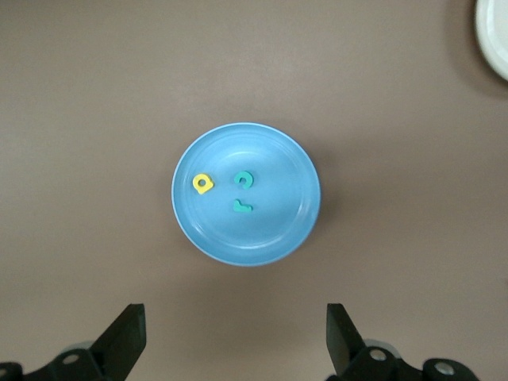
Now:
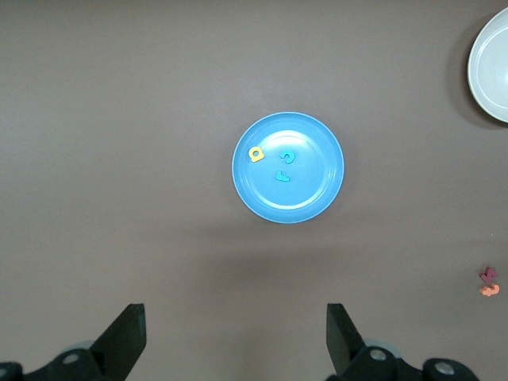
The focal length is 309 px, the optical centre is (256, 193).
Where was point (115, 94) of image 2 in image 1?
[4, 133]
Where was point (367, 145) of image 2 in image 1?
[346, 149]
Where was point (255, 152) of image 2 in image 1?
[200, 181]
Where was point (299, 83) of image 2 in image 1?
[243, 79]
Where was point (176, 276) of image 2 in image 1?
hidden
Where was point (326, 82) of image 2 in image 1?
[279, 72]
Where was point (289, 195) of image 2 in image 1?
[254, 228]
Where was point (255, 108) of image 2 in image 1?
[190, 122]
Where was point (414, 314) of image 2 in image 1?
[432, 343]
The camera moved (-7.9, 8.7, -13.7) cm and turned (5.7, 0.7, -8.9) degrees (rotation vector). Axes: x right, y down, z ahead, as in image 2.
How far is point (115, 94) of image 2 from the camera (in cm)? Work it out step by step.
In image 1: (4, 133)
Lens distortion: small
Corrected for the turn = (4, 133) rotated by (-5.7, -0.7, 8.9) degrees = (13, 126)
Shift in x = 13 - 115 = -102 px
Pixels from centre = 13 - 256 = -243 px
Depth = (focal length * move right - pixels from centre * move ahead) / shift = (309 * (-7.9) - (-243) * (-13.7)) / (-102) = (-2441.1 - 3329.1) / (-102) = -5770.2 / (-102) = 56.6 cm
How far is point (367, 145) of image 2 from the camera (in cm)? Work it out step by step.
In image 1: (346, 149)
Lens distortion: small
Corrected for the turn = (346, 149) rotated by (-5.7, -0.7, 8.9) degrees = (345, 194)
Shift in y = 194 - 145 = 49 px
Pixels from centre = 194 - 193 = 1 px
Depth = (focal length * move down - pixels from centre * move ahead) / shift = (309 * 8.7 - 1 * (-13.7)) / 49 = (2688.3 - (-13.7)) / 49 = 2702 / 49 = 55.1 cm
